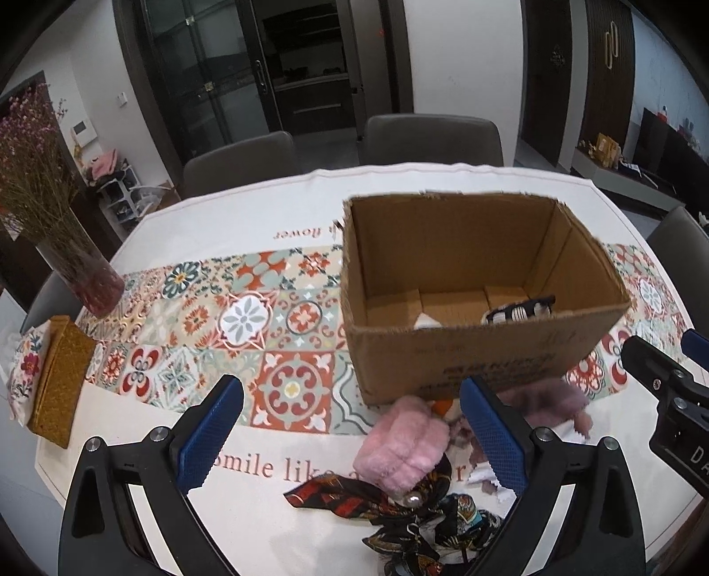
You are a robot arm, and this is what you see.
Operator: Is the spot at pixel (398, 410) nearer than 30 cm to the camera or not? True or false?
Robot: True
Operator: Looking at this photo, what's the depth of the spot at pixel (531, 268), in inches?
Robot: Approximately 11.8 in
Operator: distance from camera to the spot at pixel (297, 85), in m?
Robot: Approximately 2.390 m
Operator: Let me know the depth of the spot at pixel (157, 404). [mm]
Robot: Approximately 299 mm
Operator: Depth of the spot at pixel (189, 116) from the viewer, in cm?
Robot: Approximately 120.9 cm
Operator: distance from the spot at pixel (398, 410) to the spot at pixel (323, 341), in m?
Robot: Approximately 0.143 m
